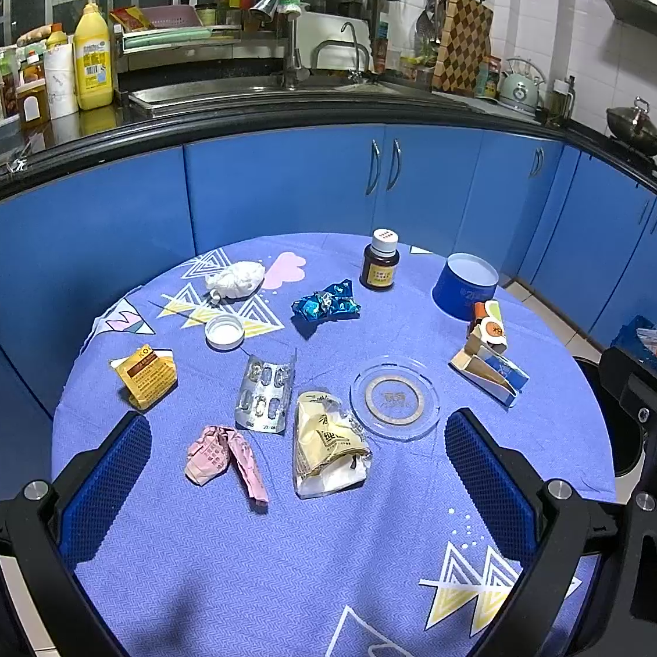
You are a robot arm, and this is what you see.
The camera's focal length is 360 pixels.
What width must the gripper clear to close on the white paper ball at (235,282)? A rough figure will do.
4 cm or so.

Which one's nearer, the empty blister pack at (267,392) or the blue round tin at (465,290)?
I'd say the empty blister pack.

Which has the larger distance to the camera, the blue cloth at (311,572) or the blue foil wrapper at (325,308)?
The farther one is the blue foil wrapper.

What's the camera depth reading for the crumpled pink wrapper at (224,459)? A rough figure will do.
It's about 25 cm away.

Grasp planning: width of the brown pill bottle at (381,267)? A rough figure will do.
Probably around 4 cm.

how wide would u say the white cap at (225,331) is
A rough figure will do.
About 4 cm, judging by the image.

